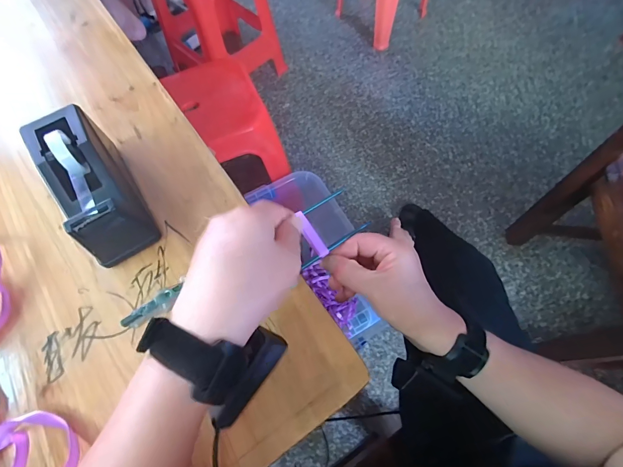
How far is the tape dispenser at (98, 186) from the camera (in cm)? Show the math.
Endpoints: (50, 113), (127, 259)
True size ≈ 16.1 cm
Apparent size = √((127 − 50)² + (259 − 113)²) = 165 px
Focal length ≈ 330 px
Depth = focal length × true size ÷ apparent size = 330 × 16.1 ÷ 165 = 32.2 cm
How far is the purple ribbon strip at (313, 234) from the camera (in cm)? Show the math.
Endpoints: (295, 213), (325, 256)
True size ≈ 5.2 cm
Apparent size = √((325 − 295)² + (256 − 213)²) = 52 px
Depth = focal length × true size ÷ apparent size = 330 × 5.2 ÷ 52 = 33.0 cm
